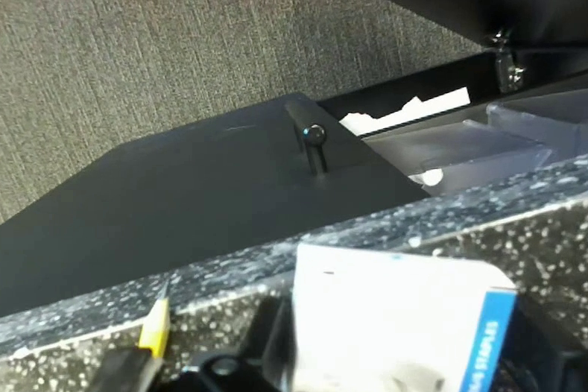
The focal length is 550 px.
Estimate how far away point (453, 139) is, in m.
0.473
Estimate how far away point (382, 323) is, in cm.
15.1
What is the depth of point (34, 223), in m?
0.465
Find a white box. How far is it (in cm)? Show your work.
Position in the image: (386, 330)
Opposite edges: (295, 339), (498, 358)
Apparent size = √((498 − 295)² + (358 − 339)²) = 204 px
Real size ≈ 5.7 cm
Depth = focal length × real size / apparent size = 550 × 5.7 / 204 = 15.4 cm
